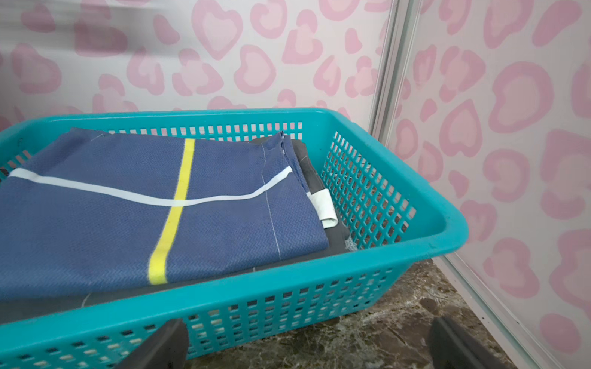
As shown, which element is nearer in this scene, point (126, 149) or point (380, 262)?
point (380, 262)

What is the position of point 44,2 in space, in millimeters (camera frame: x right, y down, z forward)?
(-331, -223, 350)

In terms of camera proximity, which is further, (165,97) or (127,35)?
(165,97)

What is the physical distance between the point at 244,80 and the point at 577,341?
1.696 ft

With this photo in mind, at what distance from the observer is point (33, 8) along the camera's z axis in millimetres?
350

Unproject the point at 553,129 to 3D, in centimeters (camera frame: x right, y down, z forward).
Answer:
(25.9, -5.1, 24.3)

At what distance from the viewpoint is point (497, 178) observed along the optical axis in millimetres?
299

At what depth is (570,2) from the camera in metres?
0.226

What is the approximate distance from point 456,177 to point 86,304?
418mm

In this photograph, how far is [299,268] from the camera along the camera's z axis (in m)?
0.129

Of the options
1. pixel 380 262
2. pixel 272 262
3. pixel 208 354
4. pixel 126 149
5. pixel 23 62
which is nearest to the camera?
pixel 380 262

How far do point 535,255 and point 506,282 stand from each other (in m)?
0.048

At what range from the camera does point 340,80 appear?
0.468m

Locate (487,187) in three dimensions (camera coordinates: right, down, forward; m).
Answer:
(0.246, 0.004, 0.312)

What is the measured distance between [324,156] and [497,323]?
0.268 m

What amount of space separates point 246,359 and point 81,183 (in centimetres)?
17.3

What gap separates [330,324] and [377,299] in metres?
0.045

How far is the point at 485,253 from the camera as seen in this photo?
316mm

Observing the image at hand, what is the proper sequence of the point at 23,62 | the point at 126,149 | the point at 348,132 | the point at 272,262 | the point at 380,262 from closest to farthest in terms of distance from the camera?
the point at 380,262 → the point at 272,262 → the point at 126,149 → the point at 348,132 → the point at 23,62

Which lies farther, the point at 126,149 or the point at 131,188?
the point at 126,149

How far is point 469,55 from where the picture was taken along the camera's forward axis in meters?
0.328

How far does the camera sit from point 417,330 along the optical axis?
21.2 cm

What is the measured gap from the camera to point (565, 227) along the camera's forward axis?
9.26 inches
